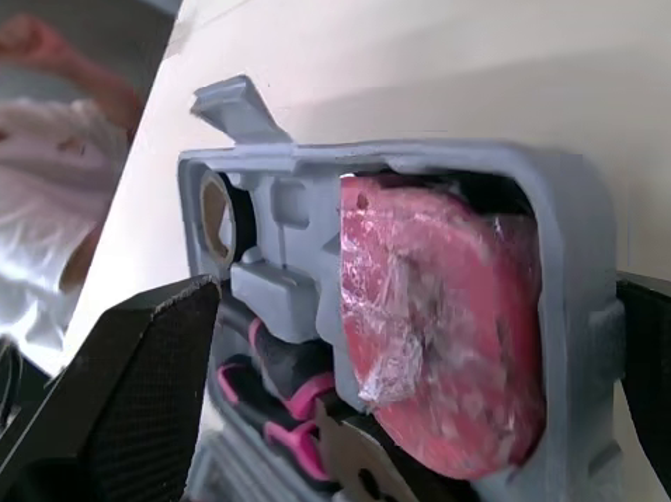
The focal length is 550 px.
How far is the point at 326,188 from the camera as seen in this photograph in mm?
124

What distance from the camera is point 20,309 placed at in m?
0.84

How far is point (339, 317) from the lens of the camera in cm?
12.7

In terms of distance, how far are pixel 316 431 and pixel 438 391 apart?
0.06 m

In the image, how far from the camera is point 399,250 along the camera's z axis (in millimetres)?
87

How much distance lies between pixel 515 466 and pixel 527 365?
20 millimetres

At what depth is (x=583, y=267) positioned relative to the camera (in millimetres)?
74

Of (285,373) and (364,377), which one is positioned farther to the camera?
(285,373)

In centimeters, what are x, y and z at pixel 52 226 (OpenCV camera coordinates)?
(-42.7, -3.6, 83.9)

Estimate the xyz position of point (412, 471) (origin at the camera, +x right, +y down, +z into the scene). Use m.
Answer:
(0.015, 0.043, 0.107)

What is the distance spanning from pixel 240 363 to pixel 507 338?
0.13 metres

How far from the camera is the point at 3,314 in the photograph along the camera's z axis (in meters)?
0.84

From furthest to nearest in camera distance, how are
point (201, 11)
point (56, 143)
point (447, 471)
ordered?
1. point (56, 143)
2. point (201, 11)
3. point (447, 471)

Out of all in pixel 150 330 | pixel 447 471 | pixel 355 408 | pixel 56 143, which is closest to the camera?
pixel 150 330

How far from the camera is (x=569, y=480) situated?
0.08 metres

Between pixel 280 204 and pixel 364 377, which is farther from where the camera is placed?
pixel 280 204

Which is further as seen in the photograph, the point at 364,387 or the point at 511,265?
the point at 364,387

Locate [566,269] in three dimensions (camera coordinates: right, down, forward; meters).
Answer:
(0.030, 0.003, 0.071)

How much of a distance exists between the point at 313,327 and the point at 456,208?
71mm

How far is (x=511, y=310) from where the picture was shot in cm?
7.5

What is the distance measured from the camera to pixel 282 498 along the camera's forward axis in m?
0.17

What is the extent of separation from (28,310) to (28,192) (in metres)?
0.18

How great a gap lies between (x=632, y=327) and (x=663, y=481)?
0.89 inches
